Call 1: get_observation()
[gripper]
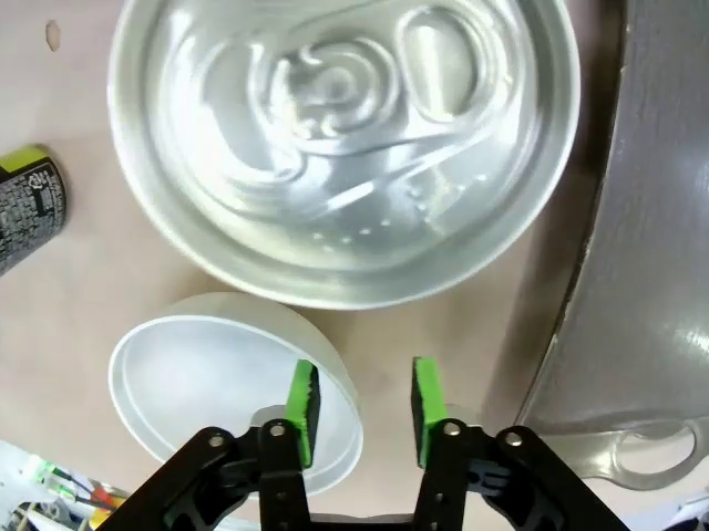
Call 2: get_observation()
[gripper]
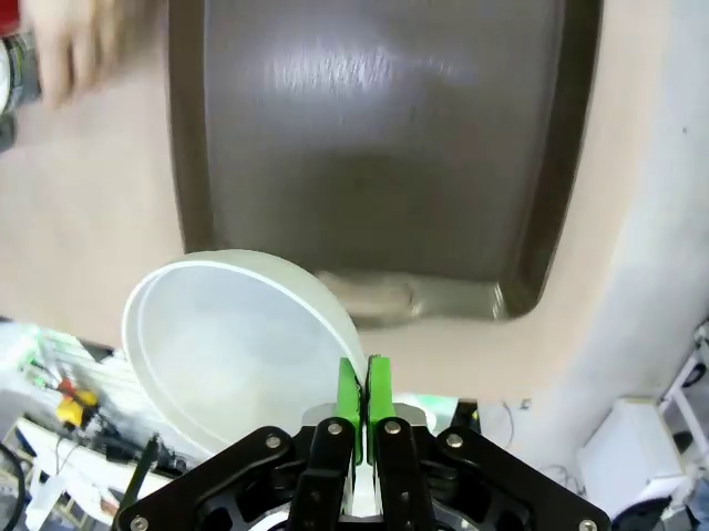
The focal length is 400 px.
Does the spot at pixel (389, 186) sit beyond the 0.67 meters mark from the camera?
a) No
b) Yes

a) No

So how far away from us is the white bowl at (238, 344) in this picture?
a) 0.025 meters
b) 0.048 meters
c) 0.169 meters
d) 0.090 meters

c) 0.169 meters

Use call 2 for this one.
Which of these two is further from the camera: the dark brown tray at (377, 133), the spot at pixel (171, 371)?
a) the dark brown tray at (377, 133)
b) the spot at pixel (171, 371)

a) the dark brown tray at (377, 133)

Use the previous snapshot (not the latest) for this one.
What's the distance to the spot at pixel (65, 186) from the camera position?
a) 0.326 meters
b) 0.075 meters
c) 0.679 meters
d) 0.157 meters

d) 0.157 meters

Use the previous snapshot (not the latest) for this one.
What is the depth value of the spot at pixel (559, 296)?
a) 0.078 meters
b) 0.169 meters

b) 0.169 meters

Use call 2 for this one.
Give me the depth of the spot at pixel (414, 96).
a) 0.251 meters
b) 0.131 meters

a) 0.251 meters

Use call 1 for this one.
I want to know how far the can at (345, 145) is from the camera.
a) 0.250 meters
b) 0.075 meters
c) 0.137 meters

c) 0.137 meters

